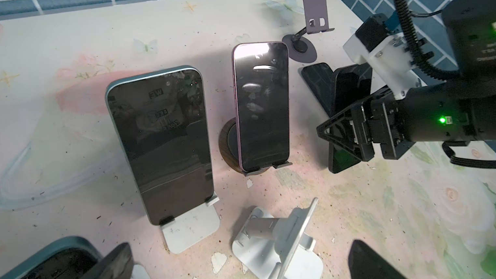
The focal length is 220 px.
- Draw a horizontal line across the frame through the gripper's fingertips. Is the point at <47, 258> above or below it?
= below
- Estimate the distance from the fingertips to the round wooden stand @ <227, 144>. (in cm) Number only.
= 23.2
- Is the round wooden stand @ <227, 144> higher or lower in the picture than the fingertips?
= higher
